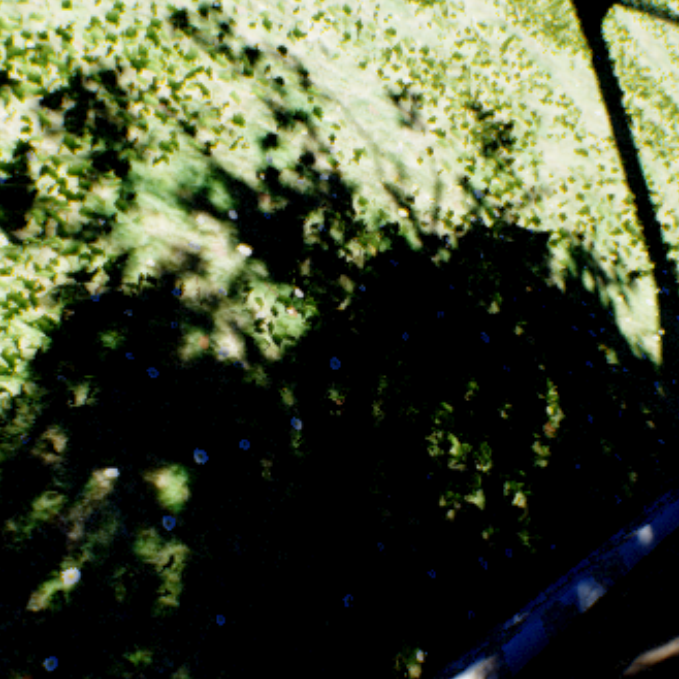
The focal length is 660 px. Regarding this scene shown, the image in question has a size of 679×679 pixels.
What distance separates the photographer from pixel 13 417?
3.18 m

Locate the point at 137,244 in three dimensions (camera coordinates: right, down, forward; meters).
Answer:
(-1.31, -0.60, 4.23)

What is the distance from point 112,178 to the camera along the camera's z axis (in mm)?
4407

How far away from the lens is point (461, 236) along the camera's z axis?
21.0ft

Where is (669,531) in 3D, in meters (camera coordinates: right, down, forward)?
(1.85, 1.09, 3.73)

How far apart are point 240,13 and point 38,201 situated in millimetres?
3466

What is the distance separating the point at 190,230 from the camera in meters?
4.56

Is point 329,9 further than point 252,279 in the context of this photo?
Yes

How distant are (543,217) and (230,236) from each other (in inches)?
167

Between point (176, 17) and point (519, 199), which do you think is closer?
point (176, 17)

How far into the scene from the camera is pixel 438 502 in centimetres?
433

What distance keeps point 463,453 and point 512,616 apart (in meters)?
1.16

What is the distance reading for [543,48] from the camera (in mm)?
10873

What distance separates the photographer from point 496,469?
4.78 meters

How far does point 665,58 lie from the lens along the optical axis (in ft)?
49.3

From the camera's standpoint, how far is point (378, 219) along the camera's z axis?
19.0 ft

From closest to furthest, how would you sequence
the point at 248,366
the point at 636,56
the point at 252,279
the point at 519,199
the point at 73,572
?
the point at 73,572, the point at 248,366, the point at 252,279, the point at 519,199, the point at 636,56

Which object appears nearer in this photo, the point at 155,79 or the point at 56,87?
the point at 56,87

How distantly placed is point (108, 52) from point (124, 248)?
1.87m

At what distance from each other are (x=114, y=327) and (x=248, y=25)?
3914 millimetres

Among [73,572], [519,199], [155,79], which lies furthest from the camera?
[519,199]

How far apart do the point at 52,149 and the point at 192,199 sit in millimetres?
956

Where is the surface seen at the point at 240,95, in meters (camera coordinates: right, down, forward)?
(-0.86, -2.06, 5.74)
